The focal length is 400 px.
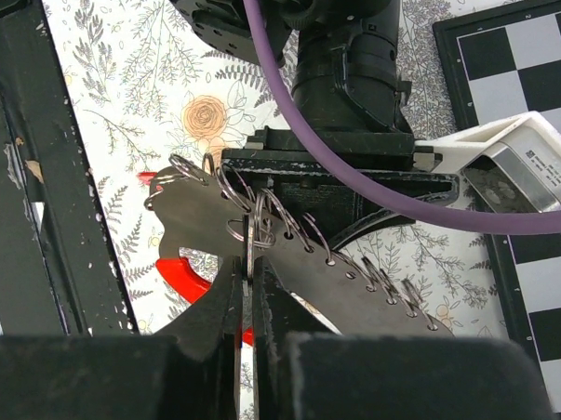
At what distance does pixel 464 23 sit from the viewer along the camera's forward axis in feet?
1.06

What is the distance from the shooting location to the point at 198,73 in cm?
35.3

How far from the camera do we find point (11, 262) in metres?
0.35

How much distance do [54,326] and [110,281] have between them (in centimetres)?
6.5

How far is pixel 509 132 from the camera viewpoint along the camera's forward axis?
0.19 meters

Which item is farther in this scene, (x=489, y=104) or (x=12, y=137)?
(x=12, y=137)

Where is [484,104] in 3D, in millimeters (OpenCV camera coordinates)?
(154, -80, 316)

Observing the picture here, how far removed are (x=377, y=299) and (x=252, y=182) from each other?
76 mm

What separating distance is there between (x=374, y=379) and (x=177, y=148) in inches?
13.34

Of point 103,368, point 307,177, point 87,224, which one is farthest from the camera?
point 87,224

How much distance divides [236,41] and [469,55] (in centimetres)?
19.0

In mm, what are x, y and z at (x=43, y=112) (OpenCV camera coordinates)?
(-221, -91, 359)

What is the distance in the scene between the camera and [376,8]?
18.8 cm

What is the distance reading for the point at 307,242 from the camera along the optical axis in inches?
7.04

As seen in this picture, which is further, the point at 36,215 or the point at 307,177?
the point at 36,215

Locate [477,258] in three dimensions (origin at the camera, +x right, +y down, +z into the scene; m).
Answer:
(0.155, 0.039, 0.328)

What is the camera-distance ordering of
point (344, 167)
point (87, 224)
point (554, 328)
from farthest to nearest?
point (87, 224)
point (554, 328)
point (344, 167)

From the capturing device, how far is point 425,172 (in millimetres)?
175

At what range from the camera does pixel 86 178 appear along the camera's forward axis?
0.35m

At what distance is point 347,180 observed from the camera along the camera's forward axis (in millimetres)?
158

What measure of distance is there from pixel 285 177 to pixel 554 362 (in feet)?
0.85

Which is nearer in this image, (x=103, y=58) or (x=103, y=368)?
(x=103, y=368)

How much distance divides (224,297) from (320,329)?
0.03 m
